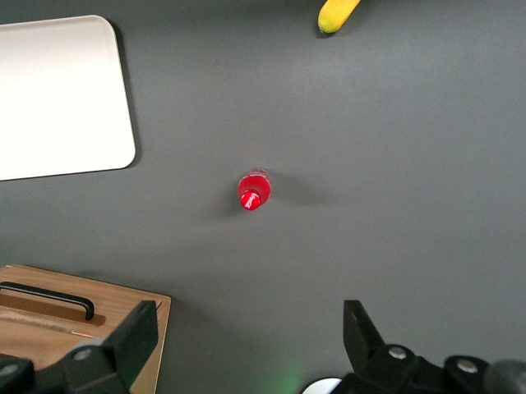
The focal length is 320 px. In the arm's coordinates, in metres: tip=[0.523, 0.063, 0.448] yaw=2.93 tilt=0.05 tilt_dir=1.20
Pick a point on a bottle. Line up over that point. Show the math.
Bottle: pixel (255, 188)
Where the gripper would land: (262, 195)
Offset right in the picture: about -0.011 m
Offset up in the picture: about 0.011 m
Picture right, in the arm's axes = (cos(yaw), sin(yaw)) = (cos(2.93), sin(2.93)) = (-0.978, 0.210)
Picture up, in the arm's axes = (-sin(yaw), cos(yaw)) = (-0.210, -0.978)
Move = offset right * picture right + offset up * picture up = -0.011 * (-0.978, 0.210) + 0.011 * (-0.210, -0.978) = (0.008, -0.013) m
Target = tip + move = (0.523, 0.063) + (0.008, -0.013) = (0.531, 0.050) m
Length of the move = sqrt(0.008^2 + (-0.013)^2) = 0.015 m
Lined up to begin with (within 0.02 m)? 0.015 < 0.02, so yes
